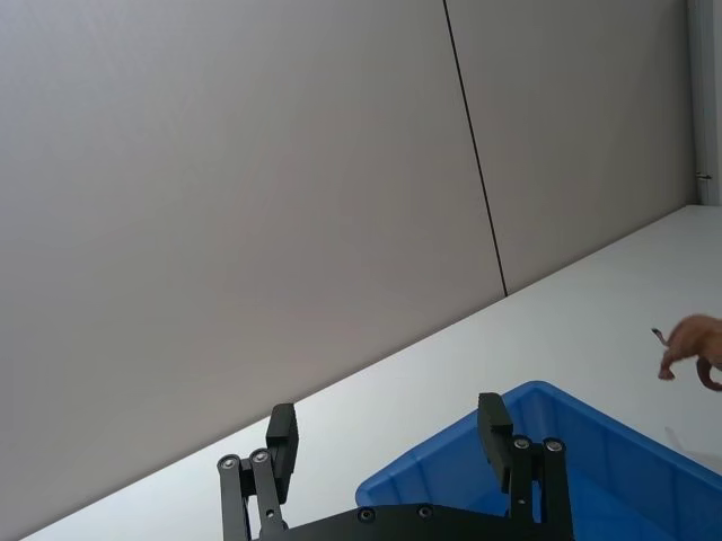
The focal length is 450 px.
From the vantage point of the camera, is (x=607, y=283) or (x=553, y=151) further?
(x=553, y=151)

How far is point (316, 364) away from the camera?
58.8 cm

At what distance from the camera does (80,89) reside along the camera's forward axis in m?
0.437

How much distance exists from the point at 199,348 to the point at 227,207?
170 mm

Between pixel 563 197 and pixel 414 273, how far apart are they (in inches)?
10.94

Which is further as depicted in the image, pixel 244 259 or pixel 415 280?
pixel 415 280

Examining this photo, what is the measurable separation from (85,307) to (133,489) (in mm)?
216

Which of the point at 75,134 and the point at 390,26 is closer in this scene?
the point at 75,134

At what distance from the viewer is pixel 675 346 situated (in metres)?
0.295

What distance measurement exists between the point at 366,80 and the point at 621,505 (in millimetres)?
496

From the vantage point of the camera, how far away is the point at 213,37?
47.4 cm

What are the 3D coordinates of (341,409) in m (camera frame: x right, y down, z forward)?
(-0.026, 0.174, 0.533)

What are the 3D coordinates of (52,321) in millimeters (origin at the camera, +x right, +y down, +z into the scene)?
(-325, 60, 461)

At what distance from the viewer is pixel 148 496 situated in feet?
1.584

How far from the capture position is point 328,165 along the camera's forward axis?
1.794ft

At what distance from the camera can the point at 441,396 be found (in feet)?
1.645

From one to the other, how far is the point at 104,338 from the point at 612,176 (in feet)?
2.503

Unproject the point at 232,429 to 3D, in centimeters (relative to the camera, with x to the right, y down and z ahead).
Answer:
(-16.4, 20.9, 55.8)

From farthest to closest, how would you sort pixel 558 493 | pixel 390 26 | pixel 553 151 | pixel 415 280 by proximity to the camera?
1. pixel 553 151
2. pixel 415 280
3. pixel 390 26
4. pixel 558 493

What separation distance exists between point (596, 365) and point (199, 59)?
537 mm

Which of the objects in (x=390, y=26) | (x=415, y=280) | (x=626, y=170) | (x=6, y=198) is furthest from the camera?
(x=626, y=170)

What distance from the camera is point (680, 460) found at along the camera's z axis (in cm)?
26.6

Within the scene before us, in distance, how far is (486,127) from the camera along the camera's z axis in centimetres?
62.1
